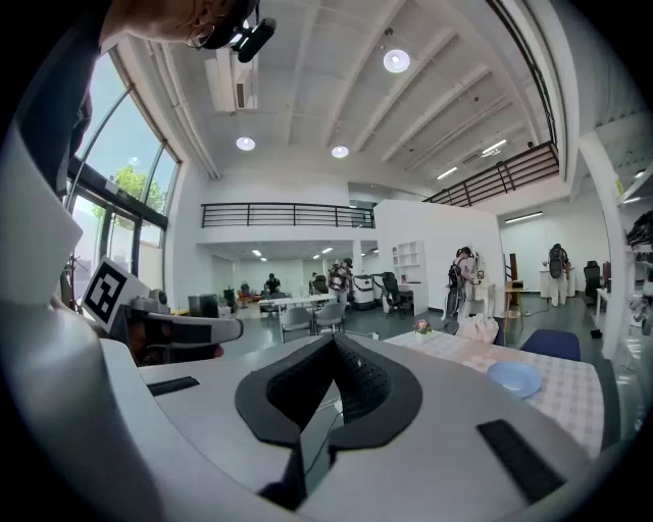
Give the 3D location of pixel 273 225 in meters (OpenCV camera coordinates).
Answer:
(-1.802, -1.054, 4.575)

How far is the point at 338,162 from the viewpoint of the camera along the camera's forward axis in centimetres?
567.0

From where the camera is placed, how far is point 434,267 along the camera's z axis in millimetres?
3362

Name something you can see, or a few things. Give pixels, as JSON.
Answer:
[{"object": "plate", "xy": [515, 380]}]

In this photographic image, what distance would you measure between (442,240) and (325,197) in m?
4.07

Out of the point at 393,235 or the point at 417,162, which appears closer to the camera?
the point at 393,235

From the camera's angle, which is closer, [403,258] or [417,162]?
[403,258]

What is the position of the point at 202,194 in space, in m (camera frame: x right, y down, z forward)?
(-4.340, -2.199, 4.048)

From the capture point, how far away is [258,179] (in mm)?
4784

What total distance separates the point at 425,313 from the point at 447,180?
709.0cm

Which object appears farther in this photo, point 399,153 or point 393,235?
point 399,153

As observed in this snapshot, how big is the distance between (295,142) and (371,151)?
10.606 ft

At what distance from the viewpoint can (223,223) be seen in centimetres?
429.9

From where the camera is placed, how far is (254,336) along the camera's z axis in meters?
2.82

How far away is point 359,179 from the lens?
19.356 ft

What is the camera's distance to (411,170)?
259.24 inches

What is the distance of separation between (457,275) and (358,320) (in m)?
2.32

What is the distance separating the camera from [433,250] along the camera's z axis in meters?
3.37
